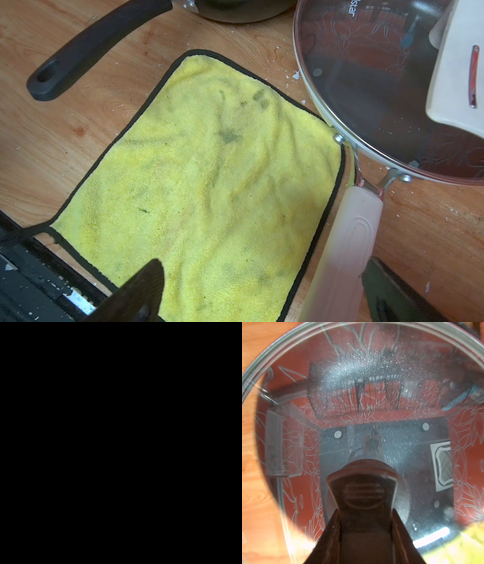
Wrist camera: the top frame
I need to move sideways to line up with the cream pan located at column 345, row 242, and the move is 6 centimetres to the right.
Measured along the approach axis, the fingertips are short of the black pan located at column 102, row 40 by 17 centimetres.
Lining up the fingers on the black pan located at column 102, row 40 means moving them 17 centimetres to the left and 9 centimetres up.
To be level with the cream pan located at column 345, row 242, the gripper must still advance 5 centimetres.
